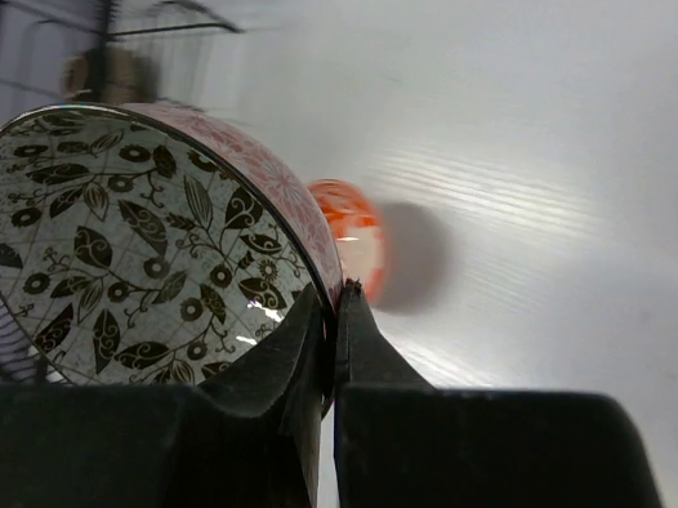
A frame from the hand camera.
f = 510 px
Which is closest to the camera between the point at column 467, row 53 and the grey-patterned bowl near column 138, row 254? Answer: grey-patterned bowl near column 138, row 254
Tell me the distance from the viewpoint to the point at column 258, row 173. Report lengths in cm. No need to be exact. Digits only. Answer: 13
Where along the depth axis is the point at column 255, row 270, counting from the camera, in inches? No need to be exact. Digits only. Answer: 7
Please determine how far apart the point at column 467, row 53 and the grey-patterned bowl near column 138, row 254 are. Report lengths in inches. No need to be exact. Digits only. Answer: 12
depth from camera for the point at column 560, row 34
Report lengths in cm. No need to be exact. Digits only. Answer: 34
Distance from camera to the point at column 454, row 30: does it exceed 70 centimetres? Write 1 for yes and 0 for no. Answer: 0
